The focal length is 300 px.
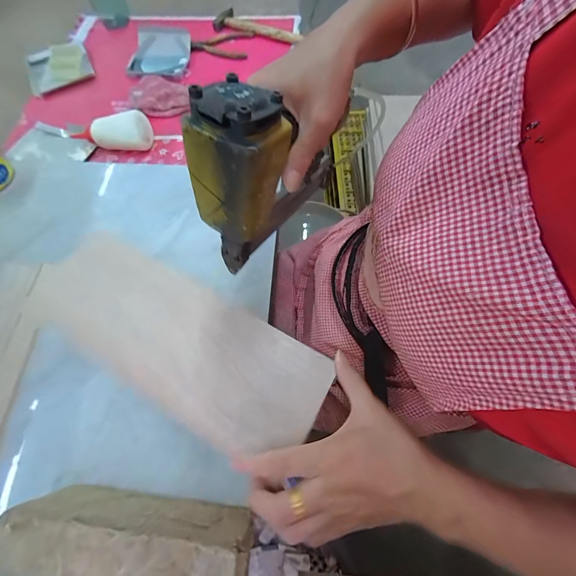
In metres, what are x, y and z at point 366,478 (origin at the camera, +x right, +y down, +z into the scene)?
(0.060, 0.146, 0.227)

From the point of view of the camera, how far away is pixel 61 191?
0.521 meters

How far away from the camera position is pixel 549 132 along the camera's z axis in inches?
6.00

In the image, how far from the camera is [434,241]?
8.03 inches

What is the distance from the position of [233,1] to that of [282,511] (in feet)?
4.108

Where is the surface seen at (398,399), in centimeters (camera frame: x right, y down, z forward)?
(14.0, 14.0, 37.4)

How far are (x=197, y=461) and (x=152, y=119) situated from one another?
0.631 m

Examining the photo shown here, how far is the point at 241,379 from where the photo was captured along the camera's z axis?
298mm

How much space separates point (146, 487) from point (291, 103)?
42.4 cm

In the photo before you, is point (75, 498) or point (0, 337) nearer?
point (75, 498)

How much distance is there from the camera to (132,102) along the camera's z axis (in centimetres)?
60.5

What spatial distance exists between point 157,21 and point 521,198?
3.098 feet

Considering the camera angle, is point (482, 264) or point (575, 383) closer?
point (575, 383)

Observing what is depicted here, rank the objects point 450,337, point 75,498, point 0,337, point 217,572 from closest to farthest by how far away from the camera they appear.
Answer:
point 450,337 < point 217,572 < point 75,498 < point 0,337

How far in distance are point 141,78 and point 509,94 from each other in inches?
28.20

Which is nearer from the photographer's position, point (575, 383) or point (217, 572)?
point (575, 383)

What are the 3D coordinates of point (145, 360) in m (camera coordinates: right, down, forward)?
(-0.149, 0.076, 0.311)

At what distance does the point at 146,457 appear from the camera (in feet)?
1.162

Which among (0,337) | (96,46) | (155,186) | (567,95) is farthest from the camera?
(96,46)

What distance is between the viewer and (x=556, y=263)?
150mm

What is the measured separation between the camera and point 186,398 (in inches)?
11.33

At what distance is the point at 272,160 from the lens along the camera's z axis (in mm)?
207

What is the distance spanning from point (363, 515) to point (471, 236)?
221mm
